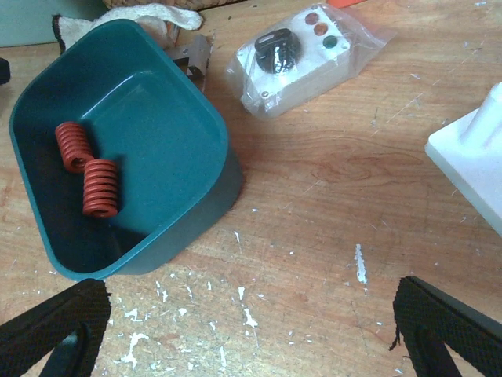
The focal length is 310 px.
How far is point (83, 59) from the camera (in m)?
0.32
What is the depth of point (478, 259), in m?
0.19
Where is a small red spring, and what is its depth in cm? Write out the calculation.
Location: (74, 145)
Edges: (61, 151), (88, 142)
Span in the image = sqrt((88 - 61)^2 + (151 - 142)^2) = 28 px
Physical span ≈ 2.8 cm
Distance from the camera = focal length * physical span / span in the image = 310 * 2.8 / 28 = 31.0 cm
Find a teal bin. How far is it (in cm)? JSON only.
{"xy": [147, 119], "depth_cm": 32.8}
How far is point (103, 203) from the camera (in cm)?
27.7
